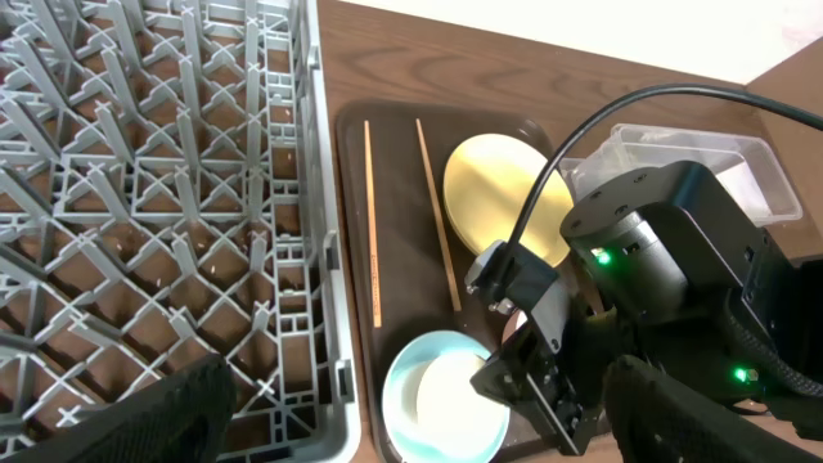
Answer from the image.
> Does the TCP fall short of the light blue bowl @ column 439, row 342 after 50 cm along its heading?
nope
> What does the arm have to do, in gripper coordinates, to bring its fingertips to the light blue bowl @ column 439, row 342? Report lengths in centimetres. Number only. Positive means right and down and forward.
[2, 19, 23]
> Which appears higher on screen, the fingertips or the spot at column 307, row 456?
the fingertips
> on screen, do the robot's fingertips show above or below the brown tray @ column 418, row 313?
below
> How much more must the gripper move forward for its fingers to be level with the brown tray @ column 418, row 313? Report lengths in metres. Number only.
0.28
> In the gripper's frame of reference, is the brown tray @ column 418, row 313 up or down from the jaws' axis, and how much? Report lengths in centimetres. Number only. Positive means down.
19
